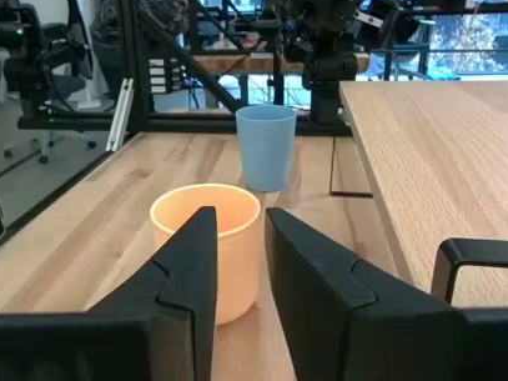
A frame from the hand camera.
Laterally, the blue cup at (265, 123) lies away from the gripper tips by 0.053 metres right.
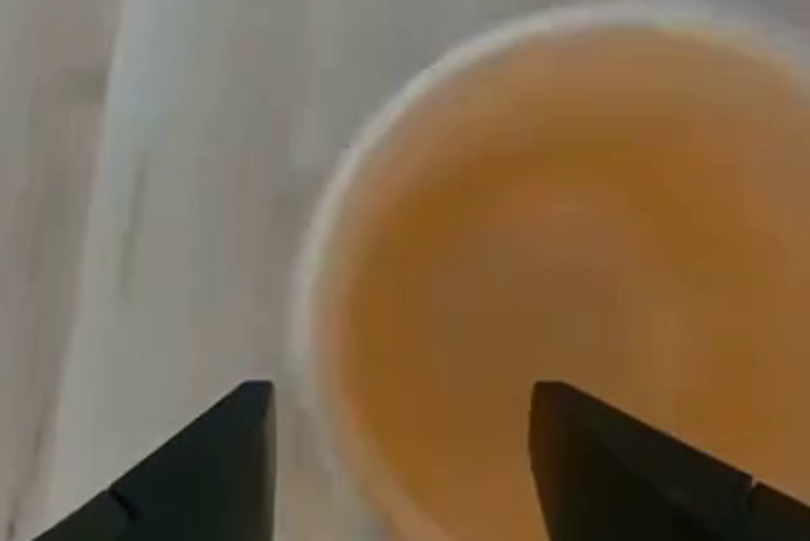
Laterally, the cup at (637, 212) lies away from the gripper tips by 0.044 metres right.
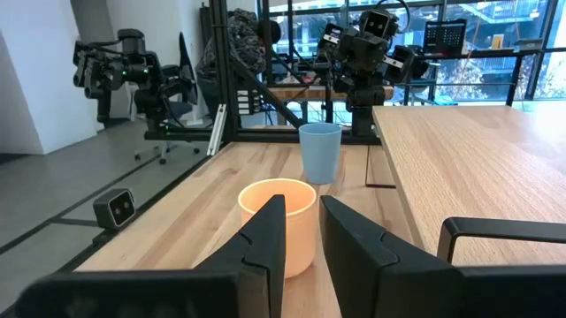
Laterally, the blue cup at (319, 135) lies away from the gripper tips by 0.053 metres right.
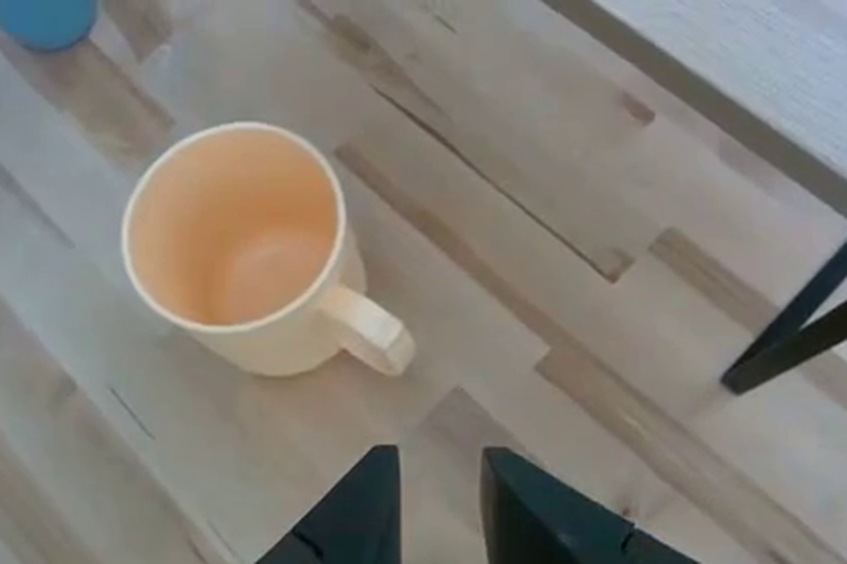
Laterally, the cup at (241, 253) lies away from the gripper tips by 0.087 metres left.
